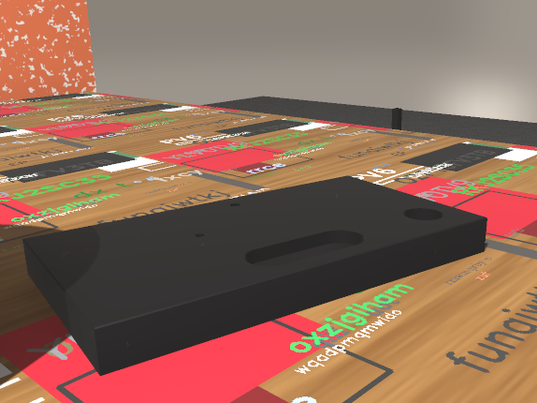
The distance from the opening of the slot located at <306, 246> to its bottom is 6 millimetres.
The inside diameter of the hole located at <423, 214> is 18 millimetres.
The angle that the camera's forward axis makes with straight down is 74°.
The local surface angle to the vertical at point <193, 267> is 90°.
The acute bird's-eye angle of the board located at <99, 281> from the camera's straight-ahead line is 58°.
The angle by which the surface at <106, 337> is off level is 90°.
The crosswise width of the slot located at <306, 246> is 20 millimetres.
